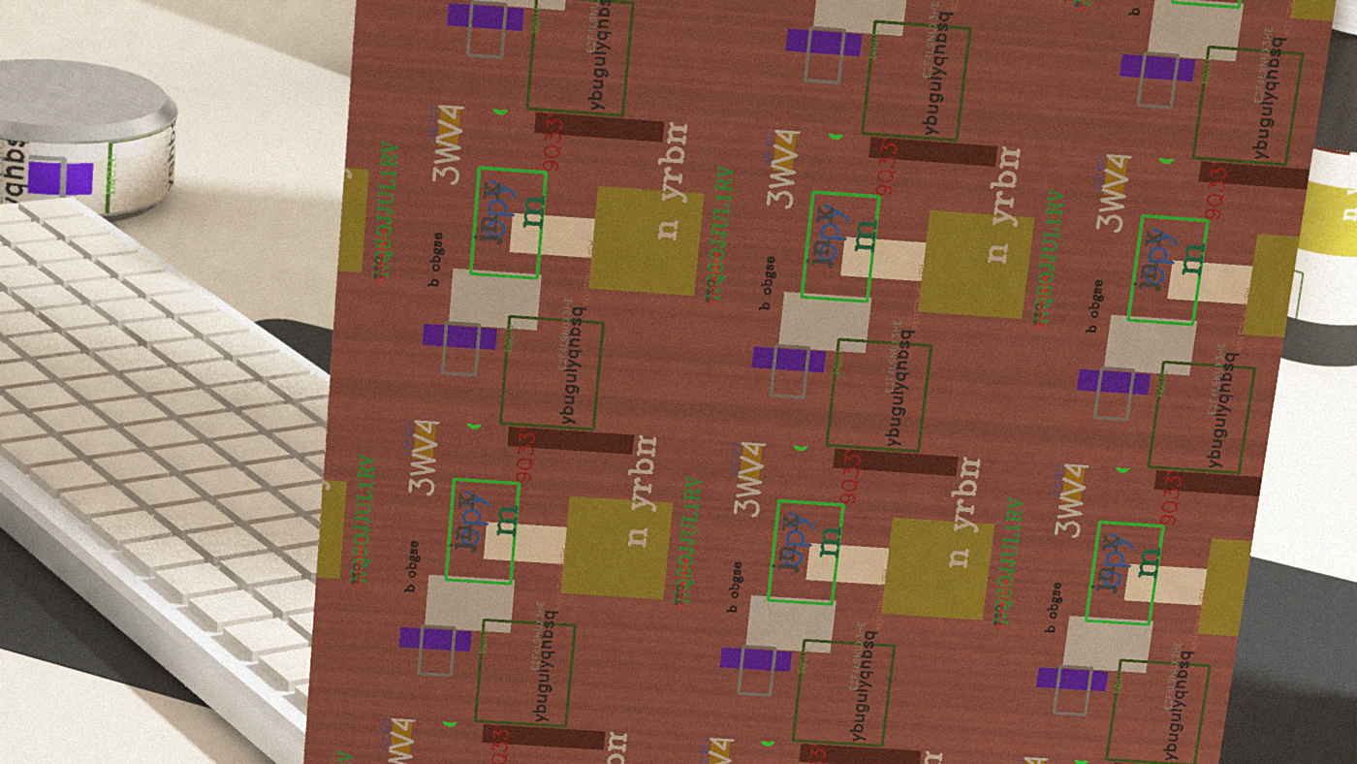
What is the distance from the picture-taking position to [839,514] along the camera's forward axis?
2.823 ft

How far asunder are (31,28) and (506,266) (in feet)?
2.66

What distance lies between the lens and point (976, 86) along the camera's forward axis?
2.721 ft

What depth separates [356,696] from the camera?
86.9cm

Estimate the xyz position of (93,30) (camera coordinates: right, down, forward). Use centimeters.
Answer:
(-22.7, -13.6, 161.6)

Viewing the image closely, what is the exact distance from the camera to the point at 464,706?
87.1 cm

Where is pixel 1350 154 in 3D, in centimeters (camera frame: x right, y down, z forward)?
(21.9, -7.4, 135.7)

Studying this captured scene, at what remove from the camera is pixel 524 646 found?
2.845ft

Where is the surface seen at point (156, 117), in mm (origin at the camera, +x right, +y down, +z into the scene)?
(-176, -89, 1406)

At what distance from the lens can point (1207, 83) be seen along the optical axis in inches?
32.75

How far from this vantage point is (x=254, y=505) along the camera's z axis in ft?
3.74

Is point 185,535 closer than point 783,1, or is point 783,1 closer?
point 783,1

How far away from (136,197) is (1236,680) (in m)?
0.45

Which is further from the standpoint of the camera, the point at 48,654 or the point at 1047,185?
the point at 48,654

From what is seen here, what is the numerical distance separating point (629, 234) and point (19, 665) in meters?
0.30

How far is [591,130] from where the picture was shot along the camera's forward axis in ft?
2.72

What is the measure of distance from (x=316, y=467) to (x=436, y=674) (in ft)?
1.01

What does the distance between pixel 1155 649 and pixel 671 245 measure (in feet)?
0.45

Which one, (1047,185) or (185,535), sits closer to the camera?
(1047,185)

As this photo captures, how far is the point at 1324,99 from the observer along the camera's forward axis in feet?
4.45

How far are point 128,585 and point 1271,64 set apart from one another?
1.265 feet
